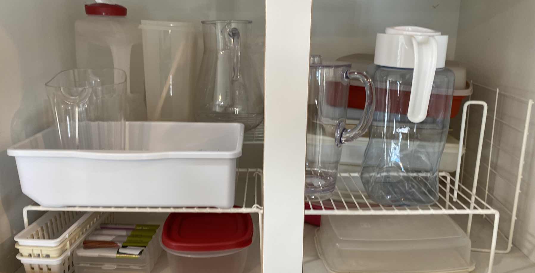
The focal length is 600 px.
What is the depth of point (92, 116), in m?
0.958
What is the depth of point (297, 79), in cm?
79.2
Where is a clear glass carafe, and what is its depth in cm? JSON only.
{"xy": [330, 122], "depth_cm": 97.5}
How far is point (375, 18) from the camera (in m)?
1.205
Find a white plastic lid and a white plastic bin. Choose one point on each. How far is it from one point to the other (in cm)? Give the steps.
White plastic lid: pixel (414, 57), depth: about 84.3 cm
White plastic bin: pixel (136, 166), depth: about 86.1 cm
Gap in the image plane: about 42.5 cm
Depth gap = 86.1 - 84.3 = 1.8 cm
Distance = sqrt(gap in the image plane^2 + depth gap^2) = sqrt(42.5^2 + 1.8^2) = 42.5 cm
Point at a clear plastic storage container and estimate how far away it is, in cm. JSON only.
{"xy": [171, 68], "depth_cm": 107.7}
